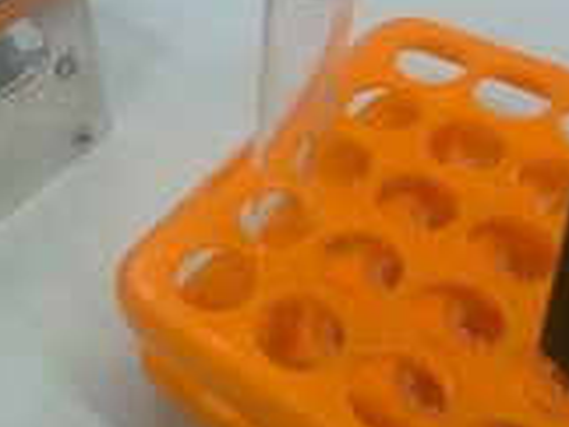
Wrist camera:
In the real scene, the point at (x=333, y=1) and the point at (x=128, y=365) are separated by 12.2 centimetres, point to point.
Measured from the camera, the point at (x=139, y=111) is 27.5 centimetres away.
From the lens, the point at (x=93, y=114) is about 25.4 centimetres away.
